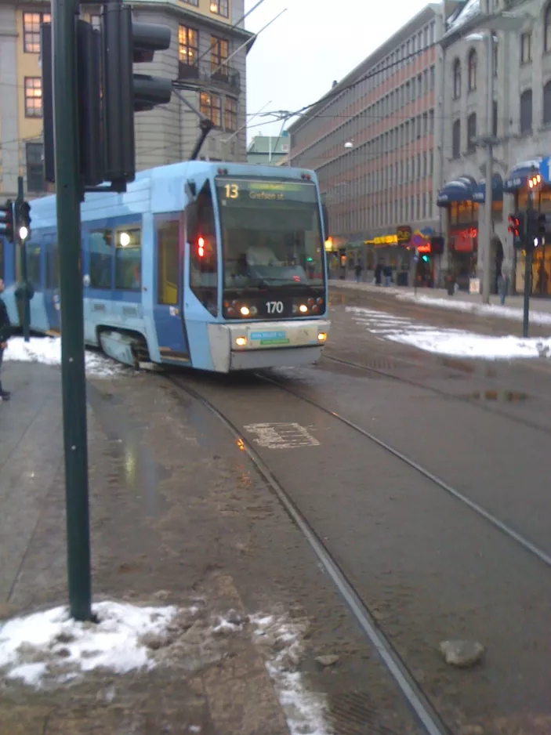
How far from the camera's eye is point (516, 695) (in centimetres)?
371

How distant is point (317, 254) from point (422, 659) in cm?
882

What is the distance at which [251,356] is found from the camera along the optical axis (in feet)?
38.6

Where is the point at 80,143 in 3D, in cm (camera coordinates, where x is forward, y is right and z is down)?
(412, -96, -110)

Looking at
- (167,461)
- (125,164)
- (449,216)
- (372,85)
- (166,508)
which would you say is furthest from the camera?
(372,85)

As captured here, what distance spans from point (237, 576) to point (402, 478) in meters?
2.71

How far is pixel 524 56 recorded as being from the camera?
138 feet

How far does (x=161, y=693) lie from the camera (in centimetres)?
365

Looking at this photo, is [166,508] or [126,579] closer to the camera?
[126,579]

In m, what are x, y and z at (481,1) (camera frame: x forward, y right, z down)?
(46.06, 11.35, -20.14)

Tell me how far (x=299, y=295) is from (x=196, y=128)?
115ft

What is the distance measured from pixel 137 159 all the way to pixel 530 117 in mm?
19712

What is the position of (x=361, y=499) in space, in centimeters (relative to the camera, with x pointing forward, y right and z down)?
(684, 71, 108)

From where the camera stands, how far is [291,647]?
4.14 m

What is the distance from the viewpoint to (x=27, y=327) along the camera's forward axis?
18109 mm

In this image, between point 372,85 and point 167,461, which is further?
point 372,85

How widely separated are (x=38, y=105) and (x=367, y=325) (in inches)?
1064

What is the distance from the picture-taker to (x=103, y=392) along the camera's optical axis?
12.4 m

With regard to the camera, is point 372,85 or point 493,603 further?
point 372,85

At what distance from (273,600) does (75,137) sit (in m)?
2.72

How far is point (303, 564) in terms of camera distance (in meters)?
5.38

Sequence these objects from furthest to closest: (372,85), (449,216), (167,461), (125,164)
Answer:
(372,85), (449,216), (167,461), (125,164)

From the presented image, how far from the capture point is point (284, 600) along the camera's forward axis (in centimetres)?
477
